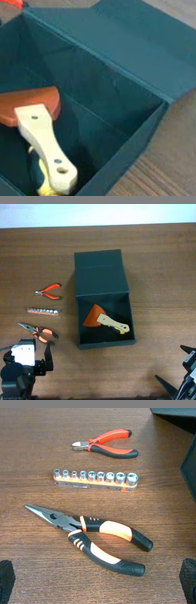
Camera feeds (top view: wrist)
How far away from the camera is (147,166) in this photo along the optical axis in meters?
0.469

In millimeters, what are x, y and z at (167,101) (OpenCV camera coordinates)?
(65, 4, 422)

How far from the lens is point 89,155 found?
1.502ft

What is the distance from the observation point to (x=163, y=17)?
66.2 cm

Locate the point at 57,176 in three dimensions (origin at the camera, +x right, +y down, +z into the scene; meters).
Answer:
(-0.037, 0.071, 0.371)

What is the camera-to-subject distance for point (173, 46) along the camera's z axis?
0.620 metres

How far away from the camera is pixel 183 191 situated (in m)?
0.458

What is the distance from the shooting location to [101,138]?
0.477 m

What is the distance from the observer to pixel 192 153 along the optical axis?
49.7 cm

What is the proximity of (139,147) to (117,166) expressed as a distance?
62 millimetres

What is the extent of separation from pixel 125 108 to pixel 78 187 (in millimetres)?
102

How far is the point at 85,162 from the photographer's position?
450mm

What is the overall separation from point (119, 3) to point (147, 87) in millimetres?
273

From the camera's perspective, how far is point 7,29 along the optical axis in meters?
0.465

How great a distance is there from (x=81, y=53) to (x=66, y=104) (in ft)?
0.239

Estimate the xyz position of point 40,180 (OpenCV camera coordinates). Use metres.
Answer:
(-0.056, 0.080, 0.393)
